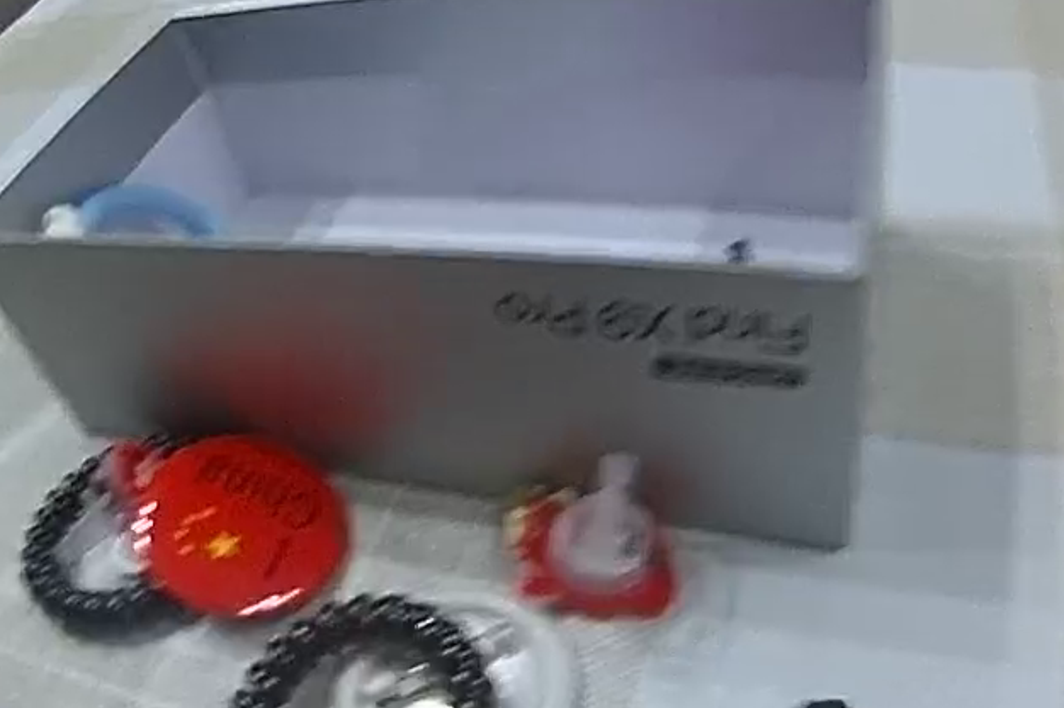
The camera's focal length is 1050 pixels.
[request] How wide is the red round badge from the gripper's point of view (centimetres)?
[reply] About 4 cm
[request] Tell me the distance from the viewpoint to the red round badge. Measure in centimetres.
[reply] About 20 cm
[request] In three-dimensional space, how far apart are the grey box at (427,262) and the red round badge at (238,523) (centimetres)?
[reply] About 7 cm
